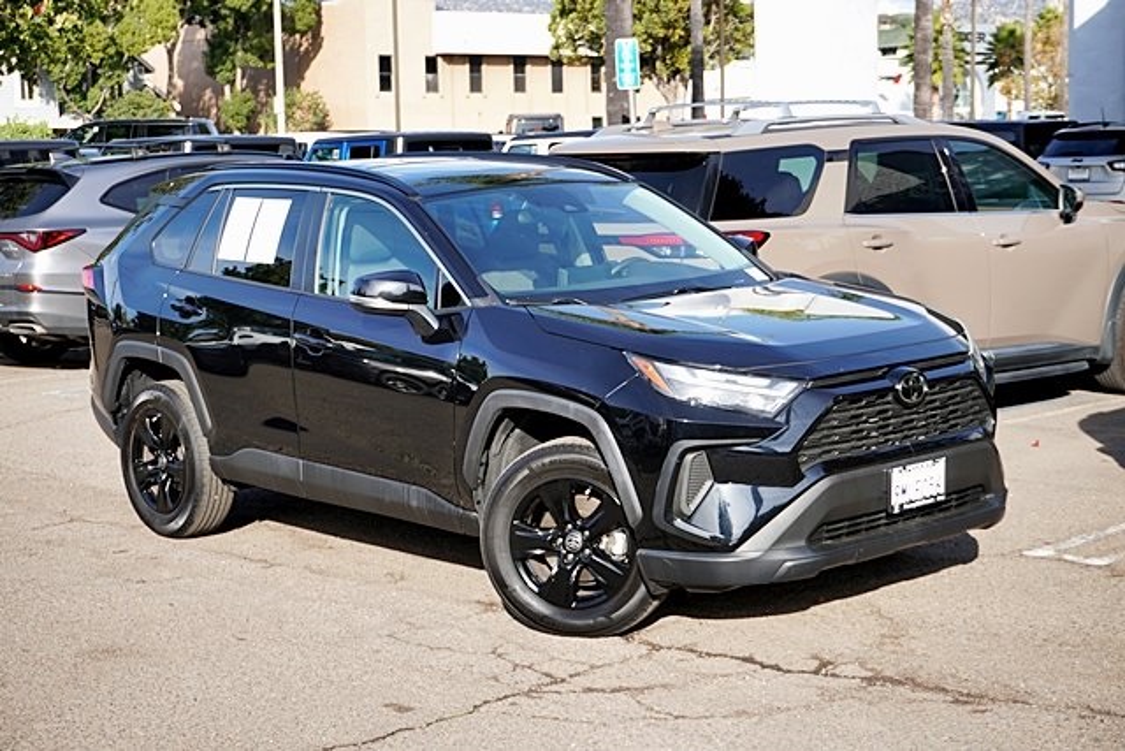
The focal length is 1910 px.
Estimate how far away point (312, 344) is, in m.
7.800
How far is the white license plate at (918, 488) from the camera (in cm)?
673.1
